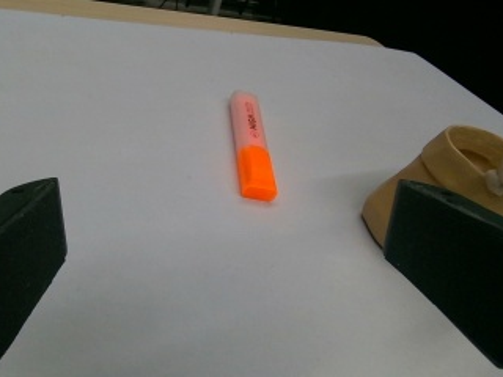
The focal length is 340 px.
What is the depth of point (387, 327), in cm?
19.7
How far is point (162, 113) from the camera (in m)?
0.274
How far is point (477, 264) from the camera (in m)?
0.071
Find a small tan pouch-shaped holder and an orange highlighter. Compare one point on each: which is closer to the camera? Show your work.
Small tan pouch-shaped holder: pixel (456, 176), depth ≈ 19.4 cm
Orange highlighter: pixel (255, 164), depth ≈ 24.0 cm
Depths: 19.4 < 24.0
Closer to the camera: small tan pouch-shaped holder
